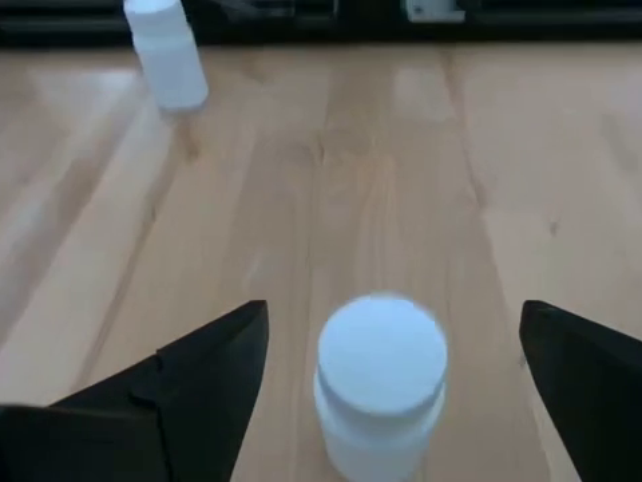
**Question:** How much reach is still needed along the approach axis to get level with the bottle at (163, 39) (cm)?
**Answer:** around 21.5 centimeters

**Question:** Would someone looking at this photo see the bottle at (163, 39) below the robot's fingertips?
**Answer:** no

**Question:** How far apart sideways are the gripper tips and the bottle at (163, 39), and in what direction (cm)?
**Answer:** left: 13.4 centimeters

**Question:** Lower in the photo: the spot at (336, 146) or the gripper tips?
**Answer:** the gripper tips

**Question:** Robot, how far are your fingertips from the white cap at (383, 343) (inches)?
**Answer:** around 0.5 inches

